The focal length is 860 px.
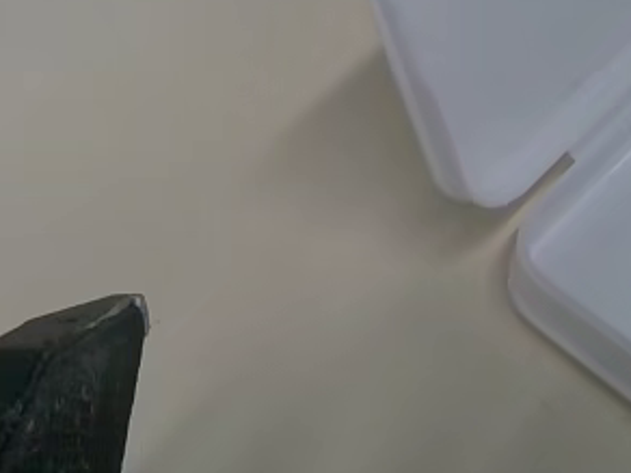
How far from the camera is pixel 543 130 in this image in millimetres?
200

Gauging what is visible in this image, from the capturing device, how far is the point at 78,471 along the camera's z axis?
0.263 feet

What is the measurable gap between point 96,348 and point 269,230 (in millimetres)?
128

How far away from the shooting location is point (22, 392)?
7.2 cm

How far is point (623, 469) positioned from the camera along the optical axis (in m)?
0.17

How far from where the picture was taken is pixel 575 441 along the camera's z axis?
17.8 centimetres

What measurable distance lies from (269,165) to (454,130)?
5.9cm

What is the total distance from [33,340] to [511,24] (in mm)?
131

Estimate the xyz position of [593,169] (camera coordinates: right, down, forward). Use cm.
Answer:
(6.8, -1.6, 20.8)

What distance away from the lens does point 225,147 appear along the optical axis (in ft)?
0.75

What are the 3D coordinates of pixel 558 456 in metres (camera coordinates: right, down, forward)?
(0.051, 0.047, 0.177)

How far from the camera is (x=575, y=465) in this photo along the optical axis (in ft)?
0.58

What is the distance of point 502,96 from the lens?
188 millimetres

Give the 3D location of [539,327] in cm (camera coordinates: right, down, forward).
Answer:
(5.1, 2.1, 19.1)

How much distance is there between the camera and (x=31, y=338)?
83mm

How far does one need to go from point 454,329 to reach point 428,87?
0.191 feet

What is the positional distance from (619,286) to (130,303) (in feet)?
0.42

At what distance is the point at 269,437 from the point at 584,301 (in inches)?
3.02
